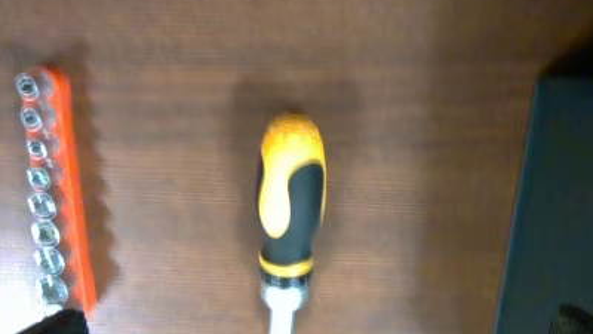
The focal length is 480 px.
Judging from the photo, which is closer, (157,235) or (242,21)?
(242,21)

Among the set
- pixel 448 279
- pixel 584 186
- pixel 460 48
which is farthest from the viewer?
pixel 448 279

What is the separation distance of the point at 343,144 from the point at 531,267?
9.9 centimetres

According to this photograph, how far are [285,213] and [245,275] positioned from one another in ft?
0.19

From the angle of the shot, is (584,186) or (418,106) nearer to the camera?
(584,186)

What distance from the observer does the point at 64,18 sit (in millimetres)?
213

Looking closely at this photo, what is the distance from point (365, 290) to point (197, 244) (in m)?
0.09

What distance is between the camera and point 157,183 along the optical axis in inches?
8.97

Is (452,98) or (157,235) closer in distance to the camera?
(452,98)

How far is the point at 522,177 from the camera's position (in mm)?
217

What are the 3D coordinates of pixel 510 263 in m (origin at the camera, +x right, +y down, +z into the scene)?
(0.103, 0.046, 0.226)

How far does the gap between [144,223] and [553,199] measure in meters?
0.18

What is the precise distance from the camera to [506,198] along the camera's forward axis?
0.730ft

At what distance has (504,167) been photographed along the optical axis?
21.9 centimetres

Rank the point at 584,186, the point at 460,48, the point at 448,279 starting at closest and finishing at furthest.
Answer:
the point at 584,186
the point at 460,48
the point at 448,279

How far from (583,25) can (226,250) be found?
0.629 ft

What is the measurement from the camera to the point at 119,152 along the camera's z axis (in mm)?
225

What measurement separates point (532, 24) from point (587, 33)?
0.98 inches

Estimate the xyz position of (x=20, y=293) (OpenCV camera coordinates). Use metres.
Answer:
(-0.137, 0.062, 0.245)

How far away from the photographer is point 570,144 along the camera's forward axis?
0.18m

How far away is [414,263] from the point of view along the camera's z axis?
233mm

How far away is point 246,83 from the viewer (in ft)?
0.71

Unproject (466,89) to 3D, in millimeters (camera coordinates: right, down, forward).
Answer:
(76, -35, 212)
